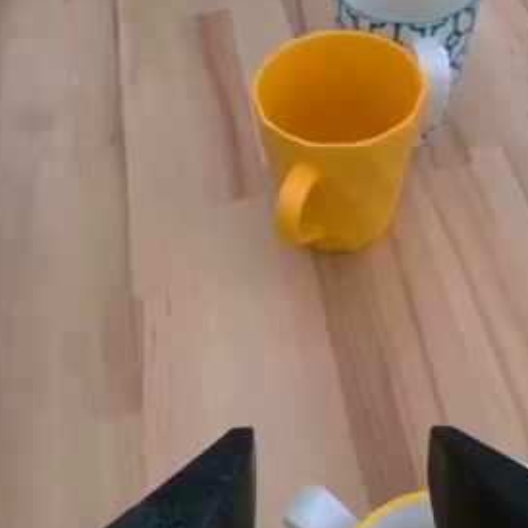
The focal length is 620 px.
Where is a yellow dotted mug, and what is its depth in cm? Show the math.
Location: (343, 87)
Edge pixels: (351, 31), (351, 249)
Size in the image = 249 − 31 = 218 px
Actual size ≈ 12.1 cm
Depth = focal length × actual size ÷ size in the image = 620 × 12.1 ÷ 218 = 34.4 cm
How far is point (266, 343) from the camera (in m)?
0.367
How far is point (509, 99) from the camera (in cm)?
45.0
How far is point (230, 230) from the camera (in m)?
0.407
